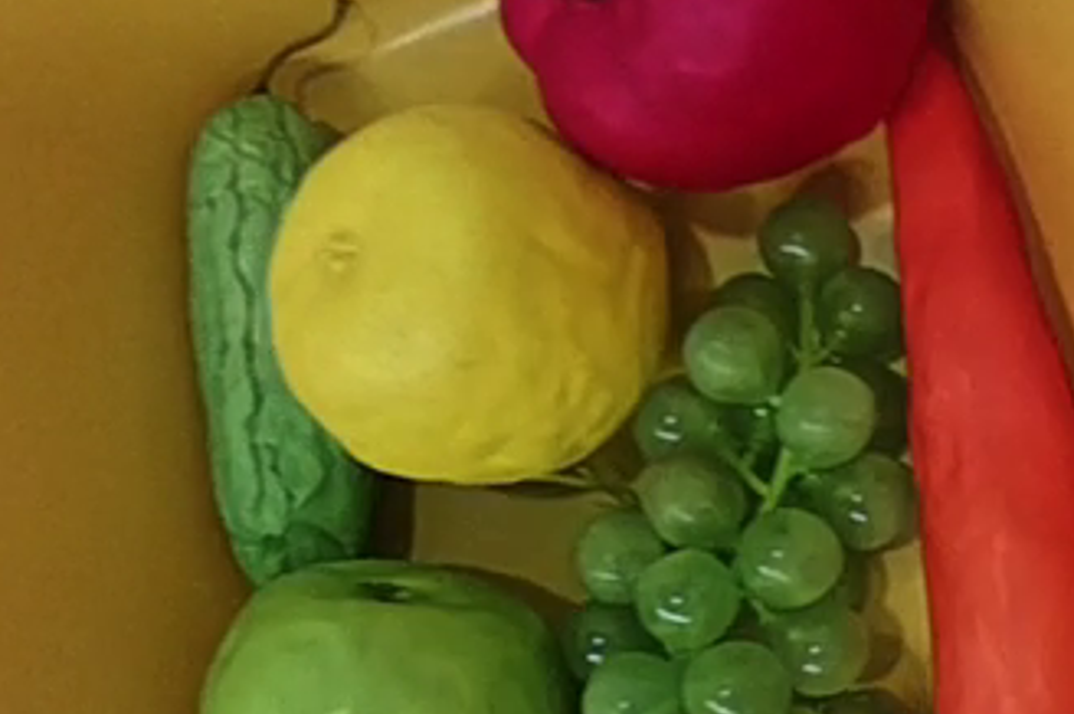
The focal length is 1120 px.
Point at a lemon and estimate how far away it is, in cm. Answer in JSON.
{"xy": [463, 273], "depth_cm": 18.2}
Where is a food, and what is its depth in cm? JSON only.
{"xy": [384, 705], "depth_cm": 18.0}
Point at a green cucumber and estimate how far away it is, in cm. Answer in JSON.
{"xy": [289, 492], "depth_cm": 22.8}
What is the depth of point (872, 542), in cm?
20.3
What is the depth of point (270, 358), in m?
0.23
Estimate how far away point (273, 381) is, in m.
0.23
